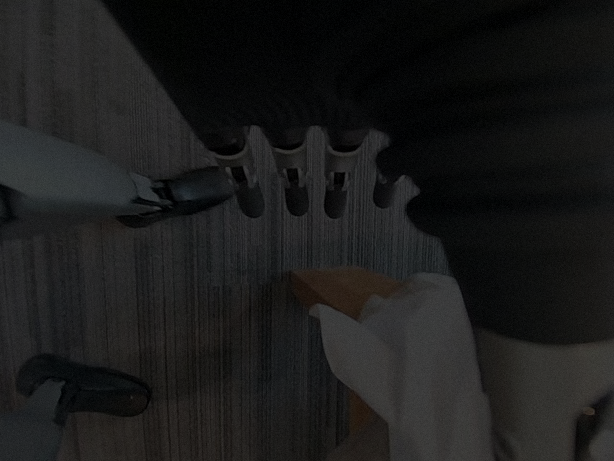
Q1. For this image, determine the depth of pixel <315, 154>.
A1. Roughly 56.0 cm.

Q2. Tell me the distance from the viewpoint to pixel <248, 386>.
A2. Maybe 57.0 cm.

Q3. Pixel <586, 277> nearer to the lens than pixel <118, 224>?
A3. yep

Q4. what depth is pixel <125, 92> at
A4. It's about 46.6 cm away.

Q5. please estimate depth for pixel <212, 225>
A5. 52.9 cm or so.

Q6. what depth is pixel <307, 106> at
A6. 7.5 cm from the camera.

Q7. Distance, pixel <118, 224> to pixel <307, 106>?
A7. Approximately 53.6 cm.

